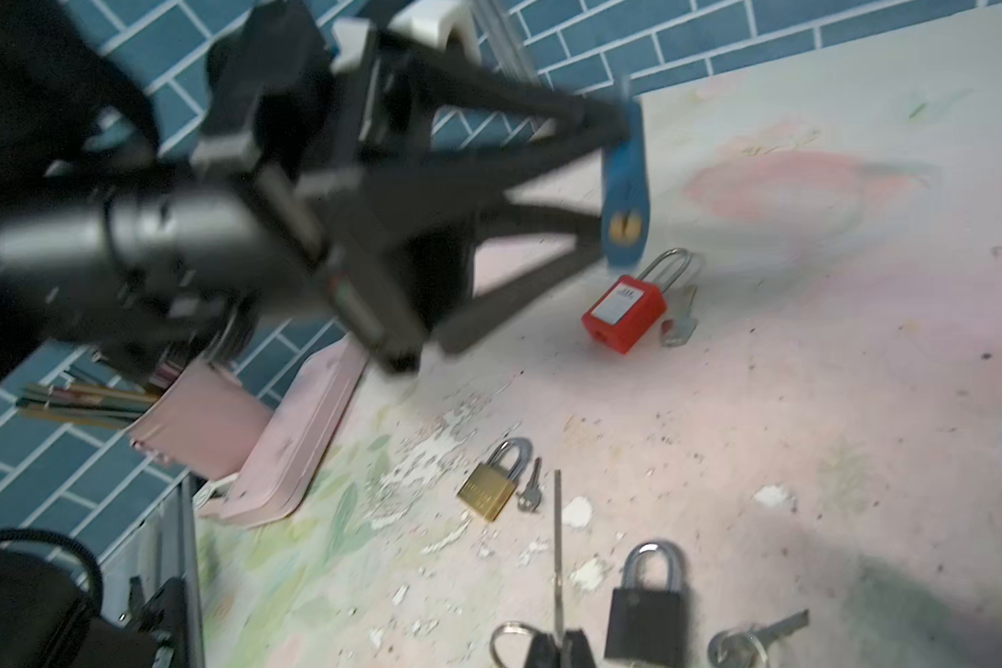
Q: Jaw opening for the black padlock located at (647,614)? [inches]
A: Measured across, the black padlock located at (647,614) comes to 1.3 inches.
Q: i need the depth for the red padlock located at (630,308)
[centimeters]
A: The red padlock located at (630,308) is at a depth of 30.5 centimeters.
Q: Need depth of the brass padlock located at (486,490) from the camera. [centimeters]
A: Relative to the camera, the brass padlock located at (486,490) sits at a depth of 28.8 centimeters.
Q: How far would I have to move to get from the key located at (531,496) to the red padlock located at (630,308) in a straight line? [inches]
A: The 3D distance between the key located at (531,496) and the red padlock located at (630,308) comes to 5.2 inches.
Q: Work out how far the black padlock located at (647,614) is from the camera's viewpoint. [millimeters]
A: Relative to the camera, the black padlock located at (647,614) sits at a depth of 193 millimeters.
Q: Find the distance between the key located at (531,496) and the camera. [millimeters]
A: The key located at (531,496) has a depth from the camera of 277 millimeters.
